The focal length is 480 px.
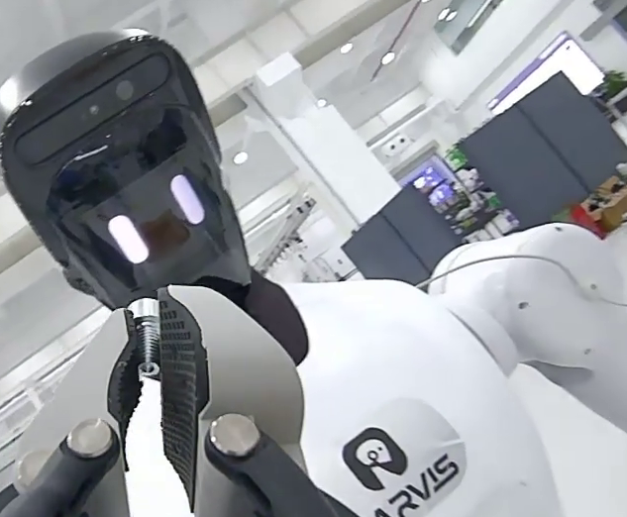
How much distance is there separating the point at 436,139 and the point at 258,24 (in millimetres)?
2650

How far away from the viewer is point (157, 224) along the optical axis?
0.325 meters

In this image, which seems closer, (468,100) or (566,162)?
(566,162)

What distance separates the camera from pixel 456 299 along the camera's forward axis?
412mm

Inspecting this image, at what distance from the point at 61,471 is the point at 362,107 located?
688.4 centimetres

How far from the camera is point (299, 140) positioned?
478.1 cm

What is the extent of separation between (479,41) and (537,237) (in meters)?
6.697

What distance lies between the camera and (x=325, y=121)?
4831 millimetres

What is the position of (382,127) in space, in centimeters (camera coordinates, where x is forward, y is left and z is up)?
(662.7, -79.7, 163.7)

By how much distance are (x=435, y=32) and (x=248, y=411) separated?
24.231ft

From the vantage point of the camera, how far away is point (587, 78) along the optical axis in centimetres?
554.8

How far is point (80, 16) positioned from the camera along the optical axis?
11.875ft

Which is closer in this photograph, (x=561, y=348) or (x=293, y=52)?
(x=561, y=348)

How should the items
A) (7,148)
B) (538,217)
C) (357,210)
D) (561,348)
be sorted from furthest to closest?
1. (357,210)
2. (538,217)
3. (561,348)
4. (7,148)

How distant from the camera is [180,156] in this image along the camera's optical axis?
328 mm

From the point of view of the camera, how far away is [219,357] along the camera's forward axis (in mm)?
98

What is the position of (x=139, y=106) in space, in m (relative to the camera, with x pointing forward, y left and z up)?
(0.305, 0.114, 0.100)
